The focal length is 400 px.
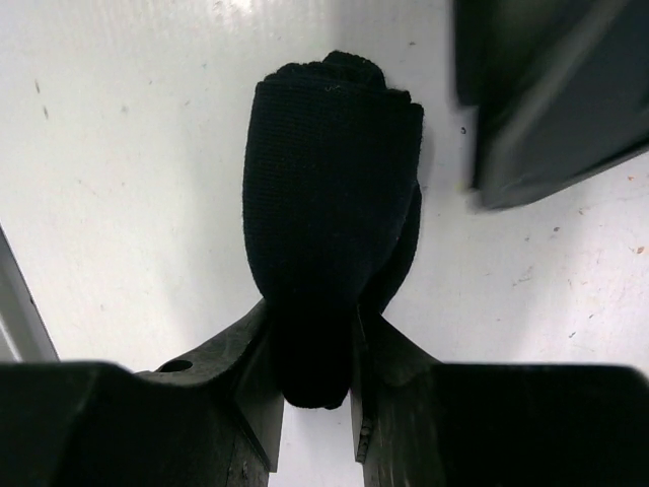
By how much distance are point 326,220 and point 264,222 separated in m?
0.016

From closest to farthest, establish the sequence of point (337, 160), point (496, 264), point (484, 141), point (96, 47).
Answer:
1. point (484, 141)
2. point (337, 160)
3. point (96, 47)
4. point (496, 264)

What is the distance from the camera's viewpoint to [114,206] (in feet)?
0.472

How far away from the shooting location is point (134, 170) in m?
0.138

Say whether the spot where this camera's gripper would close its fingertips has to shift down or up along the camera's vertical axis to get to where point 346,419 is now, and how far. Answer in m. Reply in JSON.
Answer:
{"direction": "down", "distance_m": 0.062}

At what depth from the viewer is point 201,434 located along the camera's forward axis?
0.187 feet

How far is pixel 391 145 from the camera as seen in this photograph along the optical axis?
102 mm

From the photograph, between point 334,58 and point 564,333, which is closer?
point 334,58

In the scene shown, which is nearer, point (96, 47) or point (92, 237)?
point (96, 47)

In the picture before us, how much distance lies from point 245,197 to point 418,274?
7.3 centimetres

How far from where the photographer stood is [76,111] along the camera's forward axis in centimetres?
13.1

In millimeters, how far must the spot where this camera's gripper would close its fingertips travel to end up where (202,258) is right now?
46

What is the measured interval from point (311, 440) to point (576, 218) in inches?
5.80

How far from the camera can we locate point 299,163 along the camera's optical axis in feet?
0.327

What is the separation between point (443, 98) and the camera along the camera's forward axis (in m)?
0.123

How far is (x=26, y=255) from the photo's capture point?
0.506ft

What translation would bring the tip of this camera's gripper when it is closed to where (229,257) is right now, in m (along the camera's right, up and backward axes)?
(-0.033, 0.013, -0.001)

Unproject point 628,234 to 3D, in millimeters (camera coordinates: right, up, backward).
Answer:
(104, 2, -138)

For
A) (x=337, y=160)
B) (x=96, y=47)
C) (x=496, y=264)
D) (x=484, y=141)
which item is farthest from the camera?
(x=496, y=264)

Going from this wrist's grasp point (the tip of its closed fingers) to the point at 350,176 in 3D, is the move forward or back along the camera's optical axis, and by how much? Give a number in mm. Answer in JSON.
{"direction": "back", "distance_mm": 47}

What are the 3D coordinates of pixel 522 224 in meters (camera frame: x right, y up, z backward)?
(0.066, 0.006, -0.139)

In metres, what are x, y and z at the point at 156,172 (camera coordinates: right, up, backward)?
(-0.061, 0.024, -0.138)

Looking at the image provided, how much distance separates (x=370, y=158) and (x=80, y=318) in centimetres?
14.2

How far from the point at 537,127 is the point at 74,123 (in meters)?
0.140

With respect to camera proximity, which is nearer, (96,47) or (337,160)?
(337,160)

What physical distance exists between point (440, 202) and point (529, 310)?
0.058 m

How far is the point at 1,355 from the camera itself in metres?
0.173
